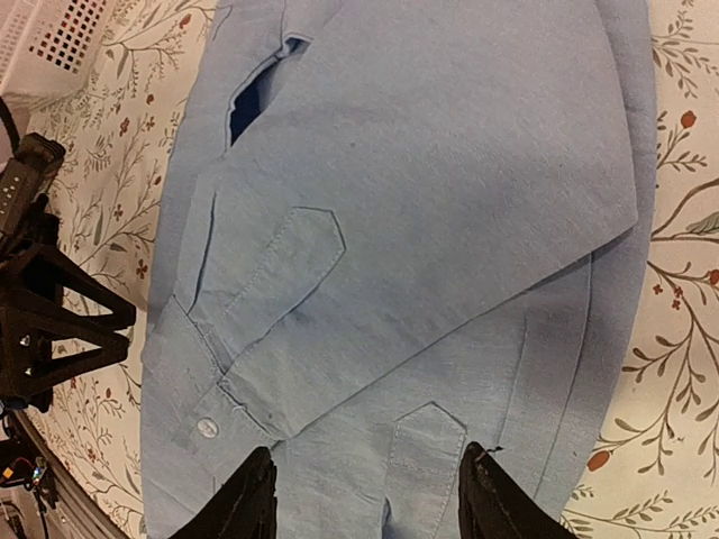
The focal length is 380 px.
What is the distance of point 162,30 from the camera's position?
26.8 centimetres

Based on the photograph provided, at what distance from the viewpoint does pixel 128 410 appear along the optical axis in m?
0.25

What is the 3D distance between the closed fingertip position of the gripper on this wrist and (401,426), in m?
0.07

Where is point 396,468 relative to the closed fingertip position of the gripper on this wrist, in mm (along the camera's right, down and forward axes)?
(14, 38, 62)

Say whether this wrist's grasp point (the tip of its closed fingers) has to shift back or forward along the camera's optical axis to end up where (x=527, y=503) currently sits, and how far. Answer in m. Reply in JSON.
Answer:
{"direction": "back", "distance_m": 0.032}

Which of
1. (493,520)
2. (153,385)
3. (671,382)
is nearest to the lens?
(493,520)

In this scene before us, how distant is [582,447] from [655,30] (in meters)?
0.19

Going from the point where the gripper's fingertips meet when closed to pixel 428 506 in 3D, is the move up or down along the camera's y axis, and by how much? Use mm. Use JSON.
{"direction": "down", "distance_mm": 54}

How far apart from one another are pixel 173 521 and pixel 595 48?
1.243 feet

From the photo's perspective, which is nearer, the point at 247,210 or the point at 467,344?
the point at 467,344

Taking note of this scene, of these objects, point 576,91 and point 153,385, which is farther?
point 153,385

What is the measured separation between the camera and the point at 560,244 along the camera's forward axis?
5.20 inches

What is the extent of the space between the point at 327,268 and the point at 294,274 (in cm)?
1.9

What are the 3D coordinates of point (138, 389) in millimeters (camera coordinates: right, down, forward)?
(-167, 91, 244)

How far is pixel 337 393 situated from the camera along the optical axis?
17.1 centimetres

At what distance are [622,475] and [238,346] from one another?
0.20 meters

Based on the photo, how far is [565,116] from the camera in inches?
5.02

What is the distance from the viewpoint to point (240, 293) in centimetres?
19.9

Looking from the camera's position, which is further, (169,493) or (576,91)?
(169,493)

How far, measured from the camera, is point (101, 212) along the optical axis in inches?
10.93

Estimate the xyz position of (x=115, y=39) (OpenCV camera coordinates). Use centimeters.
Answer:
(-27.3, -25.3, 31.2)

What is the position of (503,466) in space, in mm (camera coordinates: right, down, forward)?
(58, 81, 135)

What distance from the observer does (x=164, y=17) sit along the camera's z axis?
27.0 centimetres

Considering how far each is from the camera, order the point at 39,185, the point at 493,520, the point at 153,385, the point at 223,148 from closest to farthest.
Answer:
the point at 493,520 → the point at 39,185 → the point at 223,148 → the point at 153,385

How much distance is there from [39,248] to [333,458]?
22.3cm

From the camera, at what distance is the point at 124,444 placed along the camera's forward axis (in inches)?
9.97

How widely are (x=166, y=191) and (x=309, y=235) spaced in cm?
12.3
